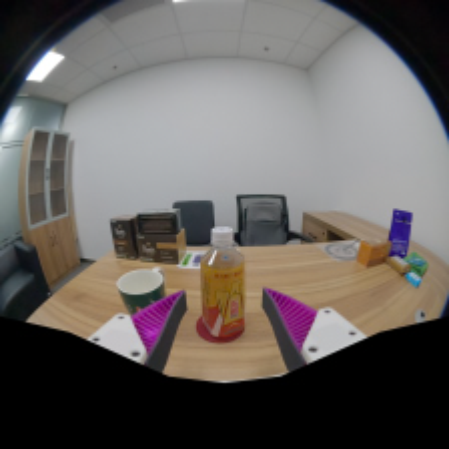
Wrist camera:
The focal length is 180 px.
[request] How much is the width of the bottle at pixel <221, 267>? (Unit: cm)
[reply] About 5.8cm.
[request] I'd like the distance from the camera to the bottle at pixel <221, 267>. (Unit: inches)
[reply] About 8.6in.
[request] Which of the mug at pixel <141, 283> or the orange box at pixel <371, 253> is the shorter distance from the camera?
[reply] The mug.
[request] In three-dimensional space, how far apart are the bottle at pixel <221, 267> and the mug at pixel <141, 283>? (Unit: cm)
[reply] About 19.8cm.
